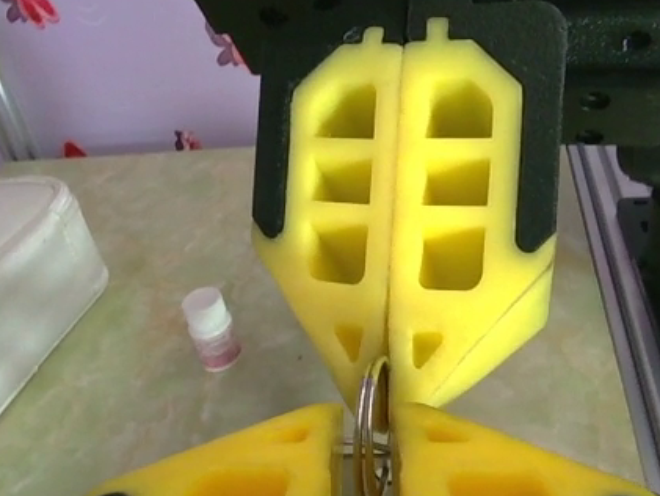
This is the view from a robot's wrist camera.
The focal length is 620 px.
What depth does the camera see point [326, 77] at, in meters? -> 0.105 m or so.
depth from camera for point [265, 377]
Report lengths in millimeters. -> The depth is 406 mm.
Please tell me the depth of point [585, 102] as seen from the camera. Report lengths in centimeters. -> About 14.0 cm.
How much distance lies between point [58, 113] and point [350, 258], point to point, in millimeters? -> Looks like 829 mm.
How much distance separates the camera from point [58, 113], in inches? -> 32.7 in or so.
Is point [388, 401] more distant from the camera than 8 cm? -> yes
